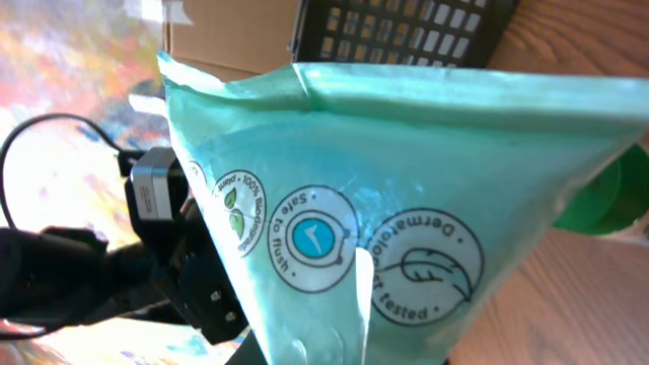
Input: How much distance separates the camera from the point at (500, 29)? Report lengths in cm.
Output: 43.5 cm.
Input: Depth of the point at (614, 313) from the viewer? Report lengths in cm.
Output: 24.9 cm.
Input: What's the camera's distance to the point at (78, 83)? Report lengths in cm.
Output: 102.0 cm.
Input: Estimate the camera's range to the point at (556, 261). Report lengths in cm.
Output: 30.5 cm.
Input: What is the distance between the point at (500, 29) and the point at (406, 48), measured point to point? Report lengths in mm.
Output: 130 mm.
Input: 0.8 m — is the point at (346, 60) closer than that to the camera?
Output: Yes.
